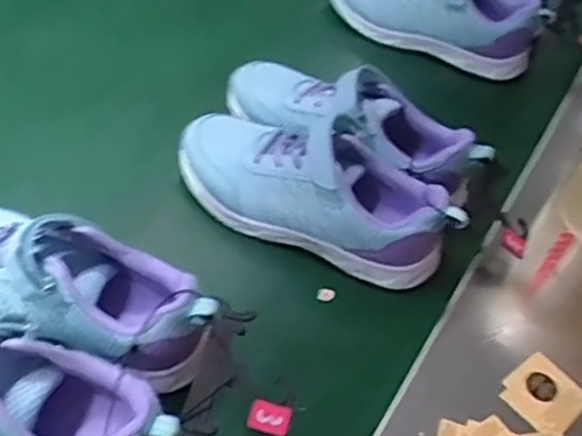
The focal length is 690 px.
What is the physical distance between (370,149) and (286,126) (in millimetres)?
88

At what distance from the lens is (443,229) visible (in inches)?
20.90

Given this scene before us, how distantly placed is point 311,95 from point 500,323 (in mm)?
263

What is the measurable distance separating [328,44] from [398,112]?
0.637 meters

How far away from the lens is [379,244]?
0.540 m

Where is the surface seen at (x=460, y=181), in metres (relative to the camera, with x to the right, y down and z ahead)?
(0.147, -0.032, 0.605)

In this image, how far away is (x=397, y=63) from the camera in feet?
2.658

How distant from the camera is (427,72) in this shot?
0.813 metres

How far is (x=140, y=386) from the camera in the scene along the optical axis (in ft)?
1.322

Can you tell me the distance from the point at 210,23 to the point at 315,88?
0.924 m

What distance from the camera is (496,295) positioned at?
23.27 inches

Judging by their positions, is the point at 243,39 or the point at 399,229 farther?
the point at 243,39

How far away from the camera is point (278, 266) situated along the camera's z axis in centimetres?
57.7

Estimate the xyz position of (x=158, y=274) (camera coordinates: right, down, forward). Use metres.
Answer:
(-0.093, 0.039, 0.476)

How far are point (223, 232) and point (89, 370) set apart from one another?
19.8 centimetres

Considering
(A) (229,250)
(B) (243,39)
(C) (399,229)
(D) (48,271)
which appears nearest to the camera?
(D) (48,271)

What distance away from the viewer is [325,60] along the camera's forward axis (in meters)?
1.238

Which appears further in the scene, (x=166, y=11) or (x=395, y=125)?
(x=166, y=11)

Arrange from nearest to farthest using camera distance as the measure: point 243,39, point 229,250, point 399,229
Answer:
point 399,229, point 229,250, point 243,39

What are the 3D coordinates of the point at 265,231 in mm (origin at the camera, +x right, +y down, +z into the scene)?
(-21, 11, 570)

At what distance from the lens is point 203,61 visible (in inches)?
60.49

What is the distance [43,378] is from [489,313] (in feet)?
1.239

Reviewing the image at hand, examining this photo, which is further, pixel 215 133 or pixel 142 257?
pixel 215 133
